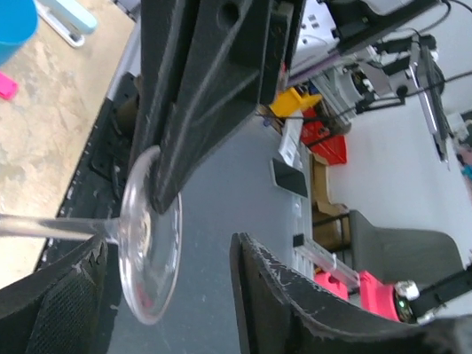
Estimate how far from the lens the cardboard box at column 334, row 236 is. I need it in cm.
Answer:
247.0 centimetres
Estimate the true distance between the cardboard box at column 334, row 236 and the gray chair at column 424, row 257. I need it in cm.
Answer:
52.0 centimetres
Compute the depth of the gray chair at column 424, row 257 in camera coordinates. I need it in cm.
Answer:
223.3 centimetres
